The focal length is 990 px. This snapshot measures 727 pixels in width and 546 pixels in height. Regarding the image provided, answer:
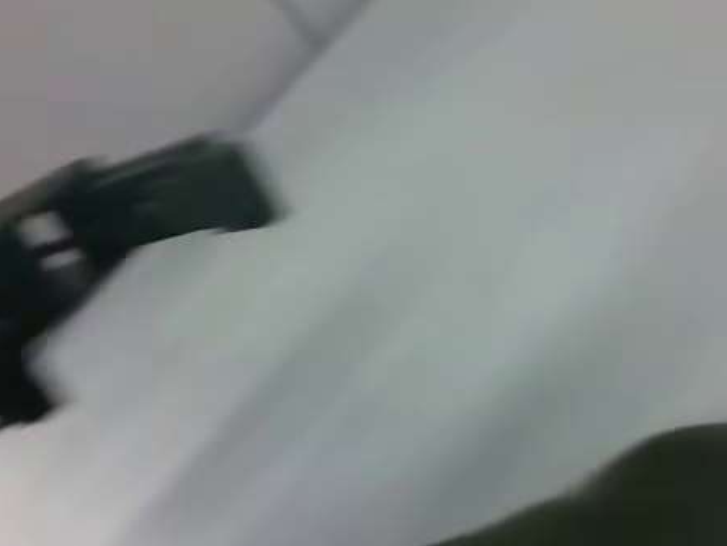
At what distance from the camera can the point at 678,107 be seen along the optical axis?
0.39 meters

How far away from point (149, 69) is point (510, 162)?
0.36 metres

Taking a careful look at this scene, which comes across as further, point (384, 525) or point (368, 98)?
point (368, 98)

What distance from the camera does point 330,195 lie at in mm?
563

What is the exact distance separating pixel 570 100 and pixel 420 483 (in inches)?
7.90

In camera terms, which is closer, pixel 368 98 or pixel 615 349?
pixel 615 349

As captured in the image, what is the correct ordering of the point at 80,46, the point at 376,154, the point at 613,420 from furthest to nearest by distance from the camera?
the point at 80,46 > the point at 376,154 > the point at 613,420

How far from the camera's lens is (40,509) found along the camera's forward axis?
54.4cm

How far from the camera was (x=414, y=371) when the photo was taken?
15.53 inches

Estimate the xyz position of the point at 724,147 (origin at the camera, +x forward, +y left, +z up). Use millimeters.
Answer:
(356, -129, 44)

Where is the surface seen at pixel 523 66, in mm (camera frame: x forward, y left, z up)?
(507, -81, 104)

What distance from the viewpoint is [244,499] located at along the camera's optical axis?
16.34 inches

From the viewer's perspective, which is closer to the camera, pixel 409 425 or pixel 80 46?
pixel 409 425

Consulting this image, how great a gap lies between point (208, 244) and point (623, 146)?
1.038 feet

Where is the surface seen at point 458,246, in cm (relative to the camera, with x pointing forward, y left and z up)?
(43.4, -4.2, 1.2)

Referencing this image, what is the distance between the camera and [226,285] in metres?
0.58

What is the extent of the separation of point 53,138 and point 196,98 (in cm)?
10.6

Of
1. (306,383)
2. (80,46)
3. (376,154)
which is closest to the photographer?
(306,383)

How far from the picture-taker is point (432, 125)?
534mm

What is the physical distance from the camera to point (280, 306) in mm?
513

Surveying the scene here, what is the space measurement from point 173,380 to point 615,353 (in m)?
0.29

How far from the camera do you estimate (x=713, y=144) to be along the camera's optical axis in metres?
0.36

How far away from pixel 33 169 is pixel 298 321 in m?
0.31
